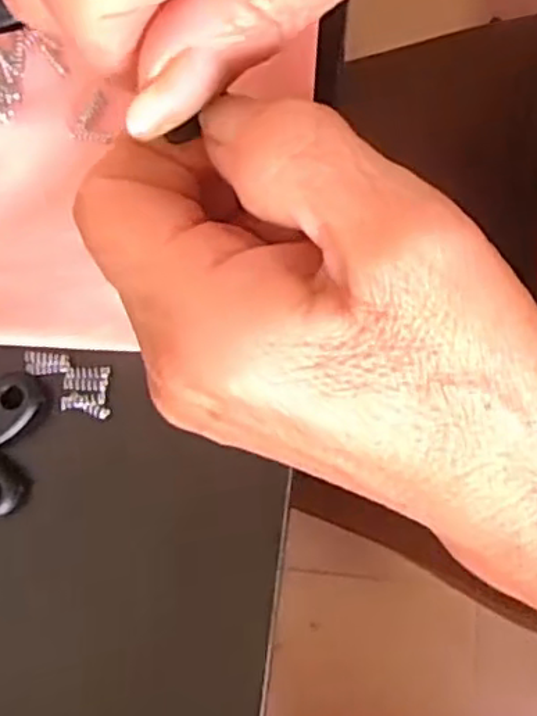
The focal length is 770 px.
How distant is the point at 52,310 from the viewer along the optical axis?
0.690 ft

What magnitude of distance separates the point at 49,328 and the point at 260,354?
0.094m

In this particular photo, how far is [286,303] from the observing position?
135 mm

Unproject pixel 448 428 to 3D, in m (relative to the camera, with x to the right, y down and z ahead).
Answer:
(0.034, 0.012, 0.142)

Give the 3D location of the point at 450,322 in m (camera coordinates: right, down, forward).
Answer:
(0.032, -0.007, 0.133)

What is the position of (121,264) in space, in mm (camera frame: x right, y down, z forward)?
(-27, -18, 147)

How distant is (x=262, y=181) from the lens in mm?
138

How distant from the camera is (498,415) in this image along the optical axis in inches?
5.49

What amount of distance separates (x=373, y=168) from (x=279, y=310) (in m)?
0.030

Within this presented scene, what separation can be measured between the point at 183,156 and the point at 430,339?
0.069 m

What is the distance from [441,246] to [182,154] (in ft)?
0.212

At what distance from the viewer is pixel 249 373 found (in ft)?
0.446

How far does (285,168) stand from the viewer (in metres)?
0.135

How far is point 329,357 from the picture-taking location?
135mm

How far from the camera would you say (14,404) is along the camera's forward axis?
0.208m

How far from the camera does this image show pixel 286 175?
0.136 m
